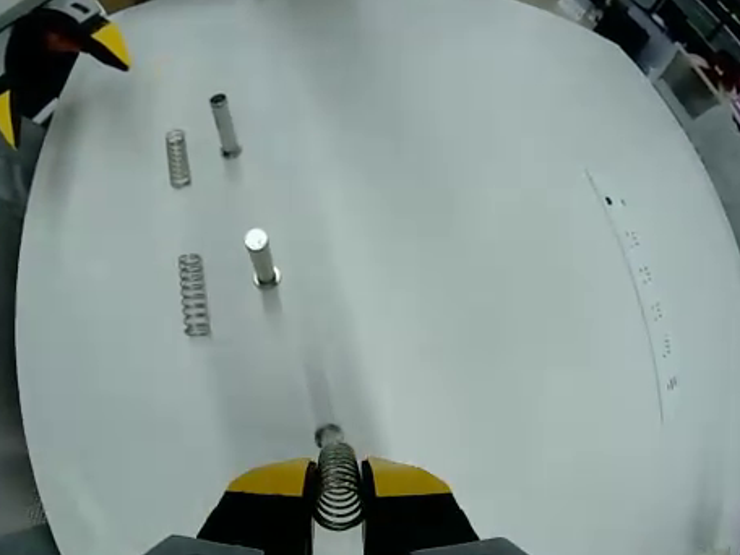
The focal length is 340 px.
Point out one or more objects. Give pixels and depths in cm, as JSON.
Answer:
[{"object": "held spring", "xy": [338, 482], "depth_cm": 10.0}]

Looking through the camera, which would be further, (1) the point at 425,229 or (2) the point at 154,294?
(1) the point at 425,229

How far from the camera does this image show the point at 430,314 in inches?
8.87

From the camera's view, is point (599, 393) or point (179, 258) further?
point (599, 393)

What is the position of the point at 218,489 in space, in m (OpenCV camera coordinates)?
(-0.088, 0.125, 0.161)

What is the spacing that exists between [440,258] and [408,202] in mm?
49

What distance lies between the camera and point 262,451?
175 mm

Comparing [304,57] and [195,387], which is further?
[304,57]

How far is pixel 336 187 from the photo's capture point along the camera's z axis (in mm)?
245

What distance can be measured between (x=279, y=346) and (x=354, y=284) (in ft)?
0.20

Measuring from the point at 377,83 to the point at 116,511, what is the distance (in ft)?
1.35

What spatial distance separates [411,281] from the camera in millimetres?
230

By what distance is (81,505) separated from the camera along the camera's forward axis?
131 millimetres

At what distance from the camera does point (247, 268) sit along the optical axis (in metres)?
0.21

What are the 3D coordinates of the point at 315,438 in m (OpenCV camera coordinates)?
(-0.030, 0.094, 0.184)

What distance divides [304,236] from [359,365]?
0.304ft

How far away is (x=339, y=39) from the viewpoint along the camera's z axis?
1.047 feet

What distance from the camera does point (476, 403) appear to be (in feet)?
0.69
